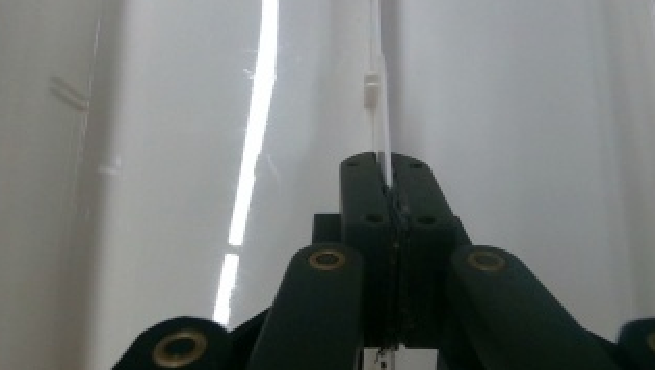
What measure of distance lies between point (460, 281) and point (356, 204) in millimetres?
30

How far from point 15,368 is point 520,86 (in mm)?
224

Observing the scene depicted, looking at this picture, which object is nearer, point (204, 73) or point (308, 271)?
point (308, 271)

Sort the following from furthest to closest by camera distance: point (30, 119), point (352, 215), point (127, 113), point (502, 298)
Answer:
point (127, 113) → point (30, 119) → point (352, 215) → point (502, 298)

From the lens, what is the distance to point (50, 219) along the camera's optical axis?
0.603ft

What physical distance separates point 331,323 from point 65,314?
6.38 inches

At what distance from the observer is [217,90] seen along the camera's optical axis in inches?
7.99

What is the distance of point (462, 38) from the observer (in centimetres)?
19.5

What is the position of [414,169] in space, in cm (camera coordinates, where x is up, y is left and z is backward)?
(0.5, -2.6, -13.2)

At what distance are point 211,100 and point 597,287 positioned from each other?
0.583 ft

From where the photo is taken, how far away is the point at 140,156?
0.655ft

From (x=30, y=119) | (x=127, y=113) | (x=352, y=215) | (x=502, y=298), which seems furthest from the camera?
(x=127, y=113)

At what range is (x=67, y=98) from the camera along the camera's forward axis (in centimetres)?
19.6

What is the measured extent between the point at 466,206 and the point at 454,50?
69mm

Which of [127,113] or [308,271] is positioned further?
[127,113]

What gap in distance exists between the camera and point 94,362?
18.2 cm

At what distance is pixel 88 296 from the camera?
188 millimetres

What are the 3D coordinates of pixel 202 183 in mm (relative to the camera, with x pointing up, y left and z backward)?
(0, 52, -195)

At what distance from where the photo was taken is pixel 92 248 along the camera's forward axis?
0.631ft

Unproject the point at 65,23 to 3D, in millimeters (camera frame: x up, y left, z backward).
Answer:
(68, 110, -197)

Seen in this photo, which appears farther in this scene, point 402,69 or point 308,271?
point 402,69

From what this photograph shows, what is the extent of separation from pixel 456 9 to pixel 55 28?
0.554 ft

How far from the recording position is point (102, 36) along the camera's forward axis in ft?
0.699
